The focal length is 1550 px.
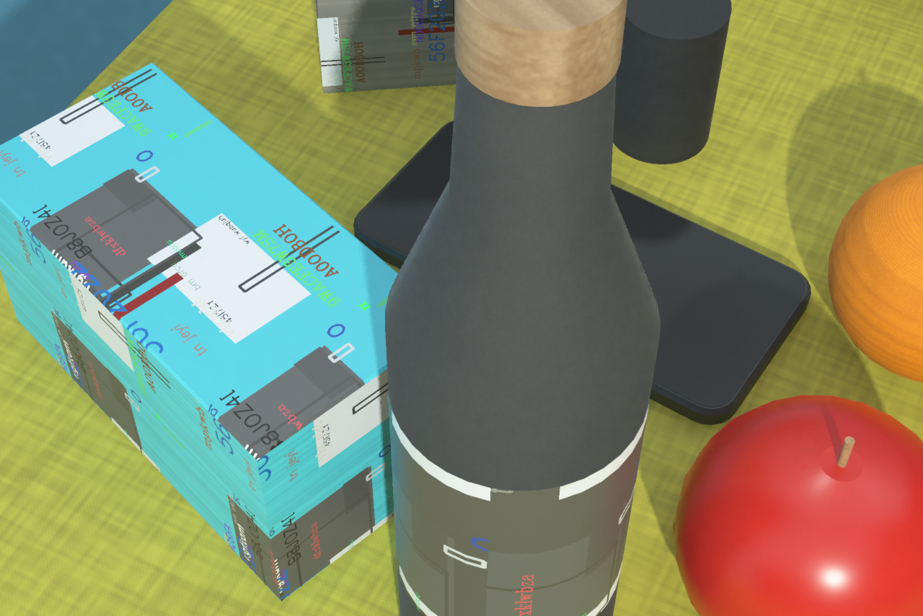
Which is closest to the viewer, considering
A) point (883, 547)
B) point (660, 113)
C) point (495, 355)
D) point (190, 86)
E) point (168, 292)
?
point (495, 355)

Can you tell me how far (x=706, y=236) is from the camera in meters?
0.53

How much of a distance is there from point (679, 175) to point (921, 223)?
0.12m

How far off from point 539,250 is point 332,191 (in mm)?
264

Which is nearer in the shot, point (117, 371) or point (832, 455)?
point (832, 455)

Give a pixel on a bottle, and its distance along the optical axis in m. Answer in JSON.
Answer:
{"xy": [521, 331], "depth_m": 0.305}

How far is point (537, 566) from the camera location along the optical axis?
1.184 feet

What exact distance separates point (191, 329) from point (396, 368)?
0.340ft

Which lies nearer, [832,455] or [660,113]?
[832,455]

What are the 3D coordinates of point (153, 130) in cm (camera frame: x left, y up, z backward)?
(9.2, 5.3, -46.4)

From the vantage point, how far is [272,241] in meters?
0.44

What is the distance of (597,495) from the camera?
347 mm

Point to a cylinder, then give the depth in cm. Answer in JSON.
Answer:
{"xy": [668, 77], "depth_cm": 52.8}

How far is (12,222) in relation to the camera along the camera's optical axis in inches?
17.65

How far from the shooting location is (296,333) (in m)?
0.41

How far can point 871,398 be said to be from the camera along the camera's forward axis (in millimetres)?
494

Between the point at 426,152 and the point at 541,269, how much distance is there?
0.26 metres

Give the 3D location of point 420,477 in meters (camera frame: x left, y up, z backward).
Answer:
(0.009, -0.038, -0.349)

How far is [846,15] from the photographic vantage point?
2.013 feet
